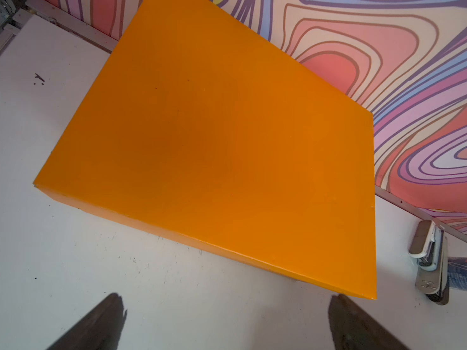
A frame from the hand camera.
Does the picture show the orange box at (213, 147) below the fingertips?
no

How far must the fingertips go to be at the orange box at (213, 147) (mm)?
140

